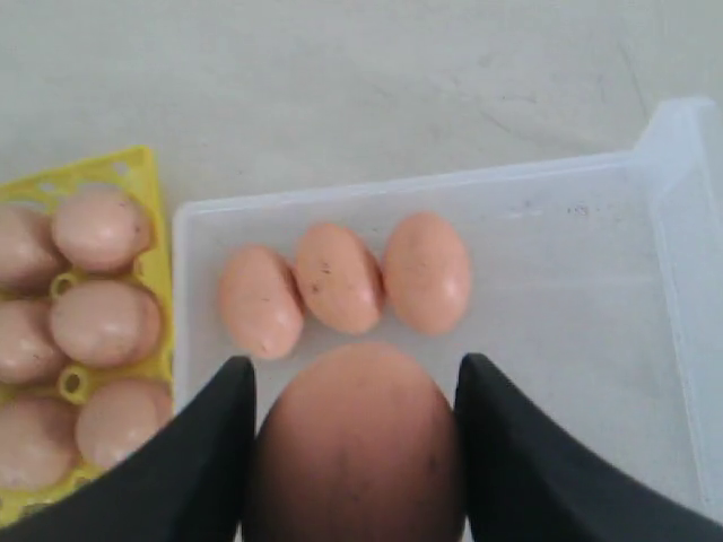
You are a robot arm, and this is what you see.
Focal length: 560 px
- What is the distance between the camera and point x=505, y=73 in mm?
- About 312 mm.
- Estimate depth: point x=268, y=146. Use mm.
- About 336 mm.
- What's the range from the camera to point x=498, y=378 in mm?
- About 104 mm.
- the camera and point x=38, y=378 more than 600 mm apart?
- No.
